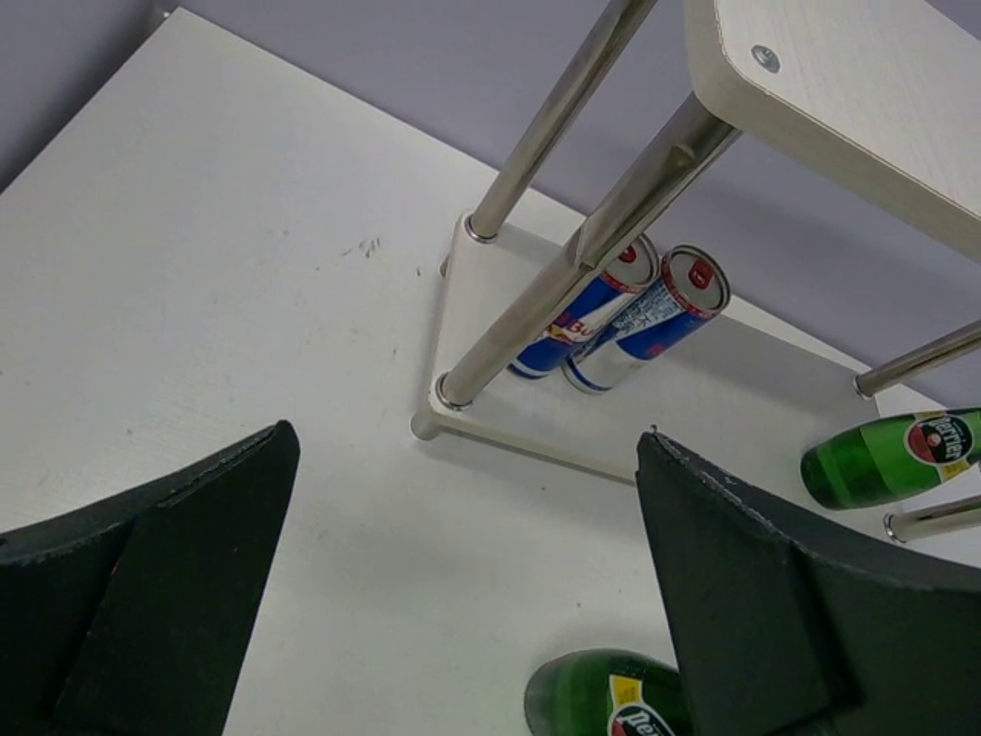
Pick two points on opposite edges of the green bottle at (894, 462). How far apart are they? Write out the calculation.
Physical size ≈ 6.6 cm
Edge pixels: (886, 419), (902, 499)
Size in the image = √((902 - 886)² + (499 - 419)²) = 82 px
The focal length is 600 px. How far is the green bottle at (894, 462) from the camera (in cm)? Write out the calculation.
Distance from the camera = focal length × physical size / size in the image = 600 × 6.6 / 82 = 48.3 cm
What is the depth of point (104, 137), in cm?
46.2
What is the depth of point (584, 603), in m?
0.47
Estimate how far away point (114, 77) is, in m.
0.49
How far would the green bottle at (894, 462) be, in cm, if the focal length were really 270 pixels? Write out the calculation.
Distance from the camera = focal length × physical size / size in the image = 270 × 6.6 / 82 = 21.7 cm
